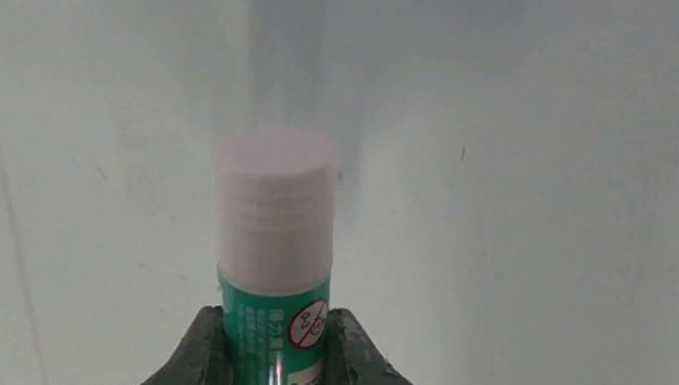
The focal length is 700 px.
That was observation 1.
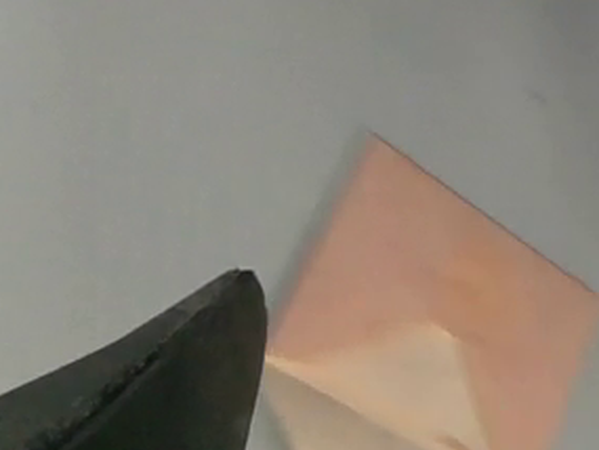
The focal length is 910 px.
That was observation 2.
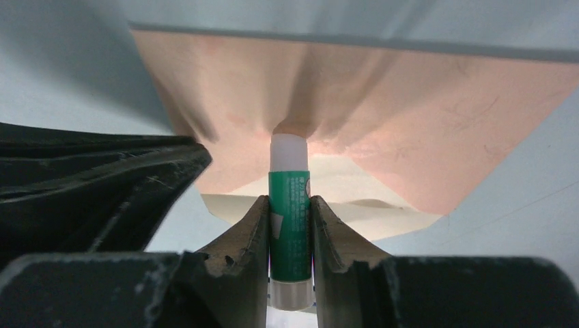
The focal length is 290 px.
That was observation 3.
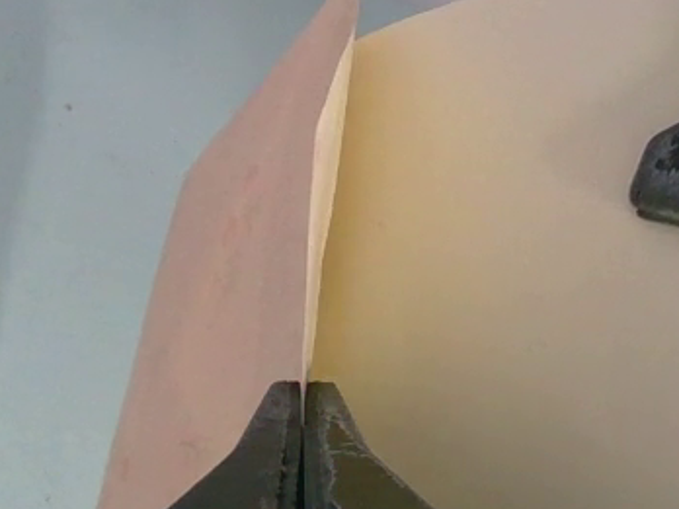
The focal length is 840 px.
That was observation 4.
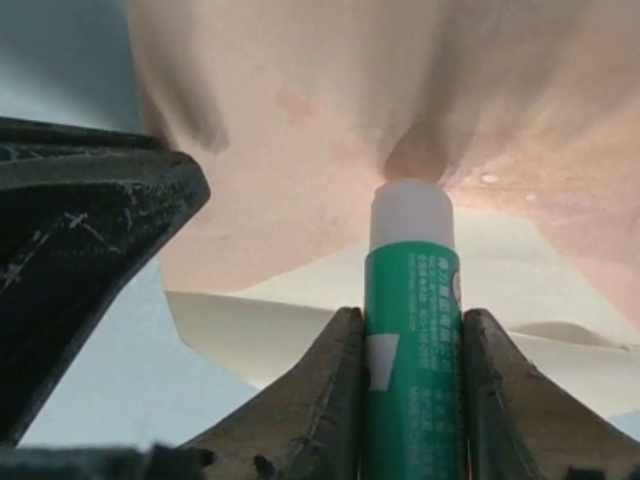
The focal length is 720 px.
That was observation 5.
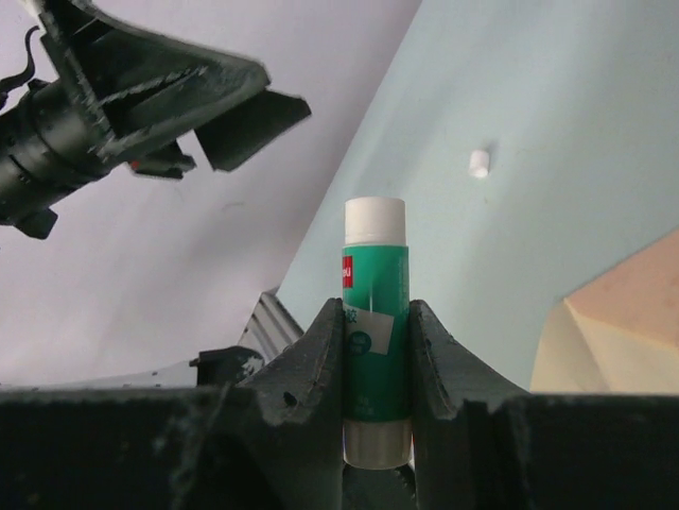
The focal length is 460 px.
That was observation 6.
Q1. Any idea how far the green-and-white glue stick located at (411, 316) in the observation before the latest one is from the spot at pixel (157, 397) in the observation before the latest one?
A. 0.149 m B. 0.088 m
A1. A. 0.149 m

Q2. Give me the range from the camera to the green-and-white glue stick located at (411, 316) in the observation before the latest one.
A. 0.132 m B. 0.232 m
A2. A. 0.132 m

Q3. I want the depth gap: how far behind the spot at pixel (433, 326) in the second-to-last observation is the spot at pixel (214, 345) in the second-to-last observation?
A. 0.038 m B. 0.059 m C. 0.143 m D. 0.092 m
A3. D. 0.092 m

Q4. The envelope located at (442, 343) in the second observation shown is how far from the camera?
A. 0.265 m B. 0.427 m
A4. B. 0.427 m

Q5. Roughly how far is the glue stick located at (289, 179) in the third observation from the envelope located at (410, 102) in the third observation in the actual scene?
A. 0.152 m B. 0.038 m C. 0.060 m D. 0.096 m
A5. C. 0.060 m

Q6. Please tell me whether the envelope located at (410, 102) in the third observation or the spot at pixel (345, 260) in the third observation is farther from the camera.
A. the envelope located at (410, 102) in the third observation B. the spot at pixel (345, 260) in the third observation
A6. A. the envelope located at (410, 102) in the third observation

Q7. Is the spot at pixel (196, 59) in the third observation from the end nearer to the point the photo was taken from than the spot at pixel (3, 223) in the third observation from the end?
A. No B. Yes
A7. A. No

